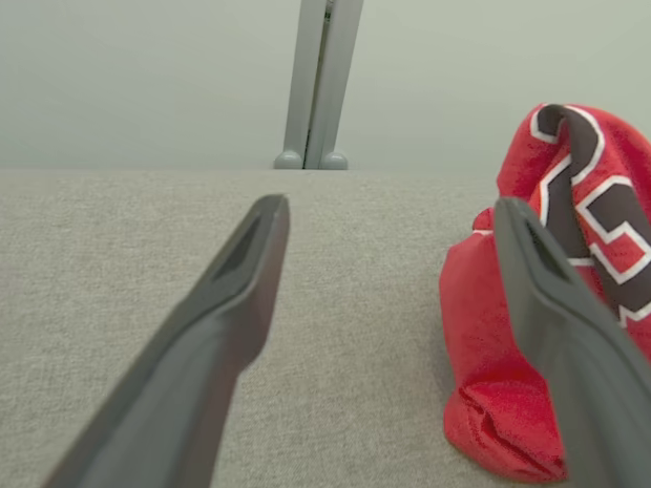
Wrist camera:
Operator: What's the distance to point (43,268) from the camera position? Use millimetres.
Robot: 280 millimetres
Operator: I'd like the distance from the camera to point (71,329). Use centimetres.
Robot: 25.1 centimetres
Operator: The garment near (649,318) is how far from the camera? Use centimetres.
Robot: 16.3 centimetres
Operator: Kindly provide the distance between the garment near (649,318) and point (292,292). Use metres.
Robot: 0.177 metres
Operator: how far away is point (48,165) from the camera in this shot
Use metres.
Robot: 0.665 metres
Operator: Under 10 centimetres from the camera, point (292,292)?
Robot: no
